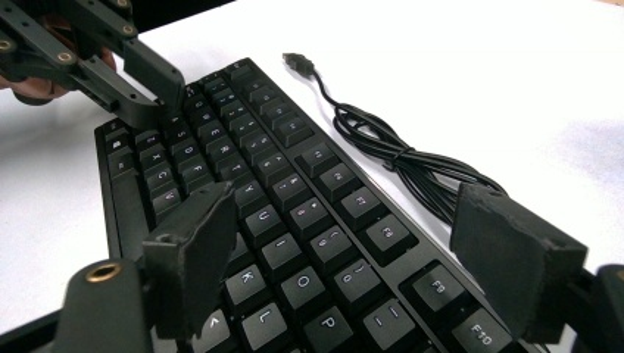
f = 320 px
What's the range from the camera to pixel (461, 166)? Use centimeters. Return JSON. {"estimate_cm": 16.1}
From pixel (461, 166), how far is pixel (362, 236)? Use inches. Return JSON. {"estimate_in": 2.6}
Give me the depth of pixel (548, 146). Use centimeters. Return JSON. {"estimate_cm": 17.7}
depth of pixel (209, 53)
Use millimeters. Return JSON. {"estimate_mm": 314}
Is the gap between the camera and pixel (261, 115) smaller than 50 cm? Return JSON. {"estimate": true}
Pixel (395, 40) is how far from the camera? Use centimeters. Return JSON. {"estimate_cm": 27.7}
